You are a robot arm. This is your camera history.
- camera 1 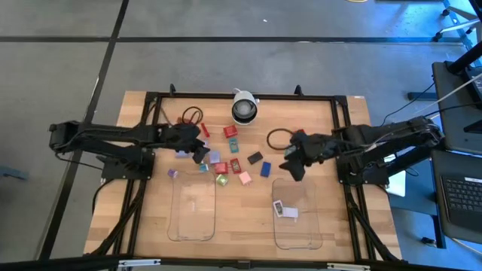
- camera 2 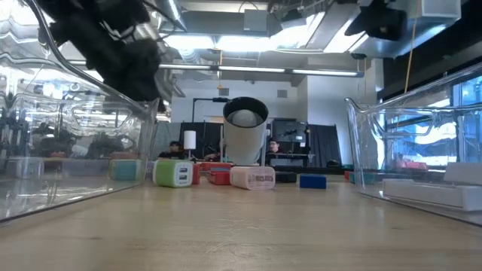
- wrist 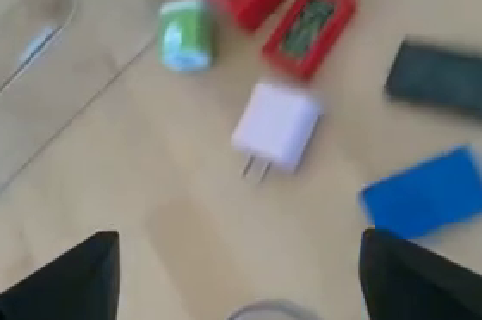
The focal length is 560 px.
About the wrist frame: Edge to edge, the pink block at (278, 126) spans 4.4 centimetres.
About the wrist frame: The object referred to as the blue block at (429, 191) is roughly 6.1 centimetres long.
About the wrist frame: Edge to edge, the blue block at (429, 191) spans 3.6 centimetres.
